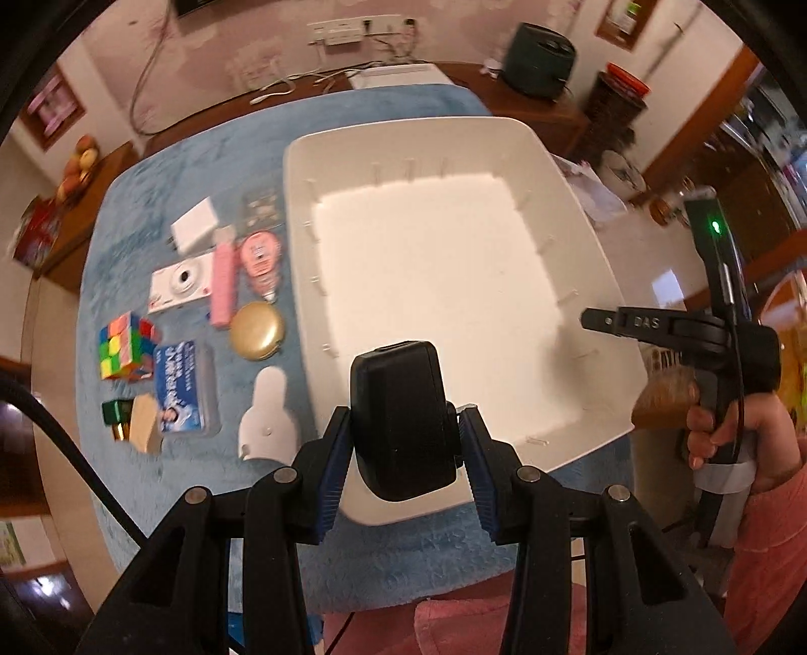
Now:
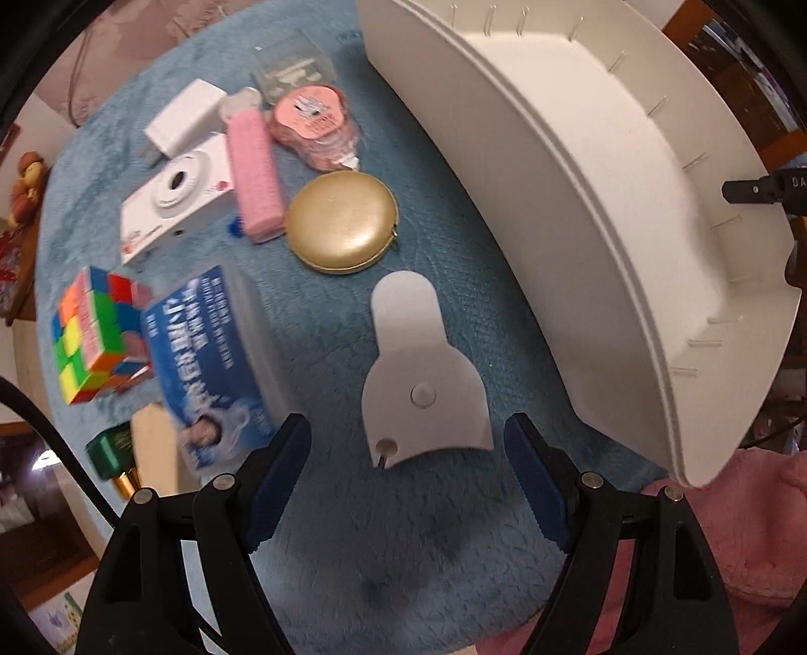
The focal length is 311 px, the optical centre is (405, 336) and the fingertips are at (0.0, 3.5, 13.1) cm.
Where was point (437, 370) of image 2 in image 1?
[274, 420]
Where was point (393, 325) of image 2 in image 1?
[261, 393]
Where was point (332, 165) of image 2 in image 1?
[261, 295]
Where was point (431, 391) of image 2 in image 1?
[270, 429]
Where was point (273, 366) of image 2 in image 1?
[207, 395]
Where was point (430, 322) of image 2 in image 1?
[278, 397]
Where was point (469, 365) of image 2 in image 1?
[289, 422]
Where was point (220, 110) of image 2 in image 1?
[214, 232]
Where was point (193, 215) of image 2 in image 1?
[189, 302]
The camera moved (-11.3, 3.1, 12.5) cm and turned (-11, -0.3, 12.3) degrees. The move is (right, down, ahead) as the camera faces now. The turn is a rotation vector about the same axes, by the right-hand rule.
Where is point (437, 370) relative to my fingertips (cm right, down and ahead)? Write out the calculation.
Match in image 1: (274, 420)
Lens distortion: too large to triangulate
Depth by eye ≈ 13.9 cm
Right of the camera = (x - centre x) × depth / focal length = (437 - 405) × 13.9 / 311 = 1.4 cm
Down from the camera = (y - centre y) × depth / focal length = (370 - 336) × 13.9 / 311 = 1.5 cm
Offset = (right, down, depth) - fingertips = (1.4, 1.5, 13.9) - (0.0, 3.5, 13.1) = (1.4, -2.0, 0.8) cm
Would closing now pinch that exact spot? maybe
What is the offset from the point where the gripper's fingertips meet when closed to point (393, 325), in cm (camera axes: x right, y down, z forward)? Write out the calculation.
Match in image 1: (261, 393)
Lens distortion: too large to triangulate
Depth by eye ≈ 14.5 cm
Right of the camera = (x - centre x) × depth / focal length = (393 - 405) × 14.5 / 311 = -0.6 cm
Down from the camera = (y - centre y) × depth / focal length = (325 - 336) × 14.5 / 311 = -0.5 cm
Offset = (right, down, depth) - fingertips = (-0.6, -0.5, 14.5) - (0.0, 3.5, 13.1) = (-0.6, -4.0, 1.4) cm
Would closing now pinch that exact spot? no
